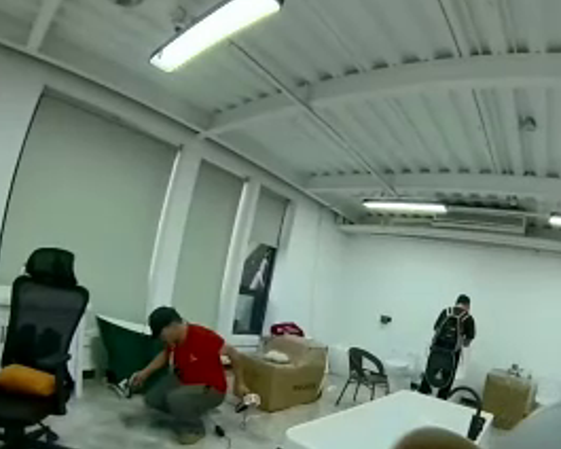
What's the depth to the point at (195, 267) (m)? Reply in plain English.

That's 3.99 m.

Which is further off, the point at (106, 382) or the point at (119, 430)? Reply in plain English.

The point at (106, 382), by depth.

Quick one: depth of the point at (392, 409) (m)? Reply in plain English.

Close to 1.65 m.

